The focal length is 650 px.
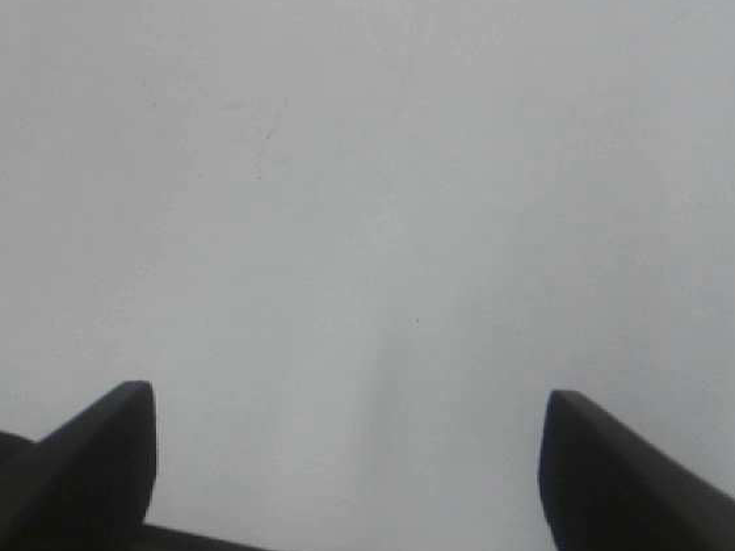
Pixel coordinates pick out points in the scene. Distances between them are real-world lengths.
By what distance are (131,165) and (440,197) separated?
5.96 inches

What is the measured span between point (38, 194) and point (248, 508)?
17.6 centimetres

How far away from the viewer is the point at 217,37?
326mm

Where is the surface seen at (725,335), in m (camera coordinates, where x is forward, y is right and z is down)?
(0.333, 0.177, 0.030)

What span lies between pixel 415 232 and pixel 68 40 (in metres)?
0.193

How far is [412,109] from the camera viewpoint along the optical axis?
13.11 inches

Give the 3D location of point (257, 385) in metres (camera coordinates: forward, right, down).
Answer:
(0.308, -0.051, 0.051)

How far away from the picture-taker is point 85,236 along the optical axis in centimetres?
31.0

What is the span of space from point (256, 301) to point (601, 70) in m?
0.215

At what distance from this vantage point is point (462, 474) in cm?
31.1

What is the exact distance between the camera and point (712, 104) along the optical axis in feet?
1.148

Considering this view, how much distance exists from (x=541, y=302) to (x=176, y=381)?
17.9 centimetres

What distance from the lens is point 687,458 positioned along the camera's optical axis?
1.055 ft

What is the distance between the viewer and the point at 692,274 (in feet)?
1.101

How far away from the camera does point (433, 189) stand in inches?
12.95

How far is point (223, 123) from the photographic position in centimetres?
32.2

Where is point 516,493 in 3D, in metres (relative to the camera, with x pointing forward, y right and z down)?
(0.312, 0.069, 0.102)

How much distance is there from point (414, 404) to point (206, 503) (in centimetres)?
10.5
